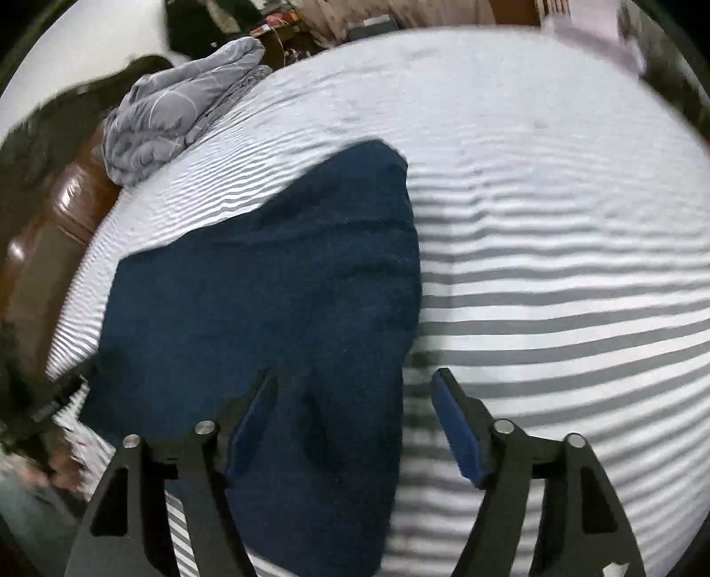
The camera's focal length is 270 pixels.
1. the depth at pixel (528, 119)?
21.2 cm
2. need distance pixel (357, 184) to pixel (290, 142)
21.7 cm
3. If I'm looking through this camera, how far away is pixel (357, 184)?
18.8 cm
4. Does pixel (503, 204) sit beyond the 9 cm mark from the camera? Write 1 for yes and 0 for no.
1
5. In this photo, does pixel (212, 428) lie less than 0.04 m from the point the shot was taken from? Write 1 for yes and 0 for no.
0
